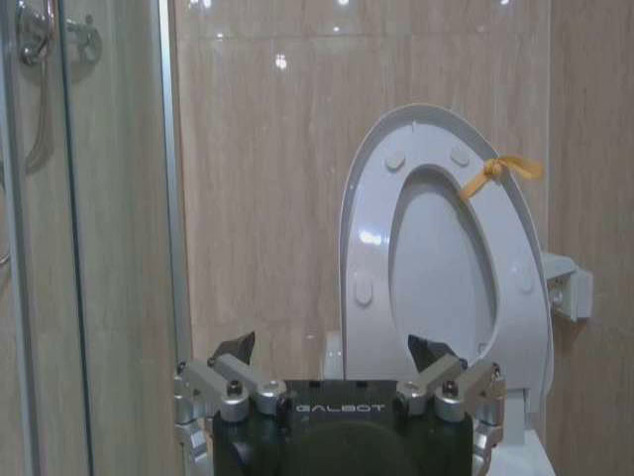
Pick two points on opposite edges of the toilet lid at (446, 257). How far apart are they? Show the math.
Physical span ≈ 36.5 cm
Edge pixels: (340, 257), (539, 257)
Apparent span = 539 − 340 = 199 px
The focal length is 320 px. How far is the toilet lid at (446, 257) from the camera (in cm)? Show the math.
Distance from the camera = focal length × physical span / apparent span = 320 × 36.5 / 199 = 58.7 cm
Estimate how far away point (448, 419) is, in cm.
13.5
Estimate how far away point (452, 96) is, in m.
0.91
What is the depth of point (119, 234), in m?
0.83
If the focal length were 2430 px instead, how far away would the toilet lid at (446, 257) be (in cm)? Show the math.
Distance from the camera = focal length × physical span / apparent span = 2430 × 36.5 / 199 = 445.7 cm
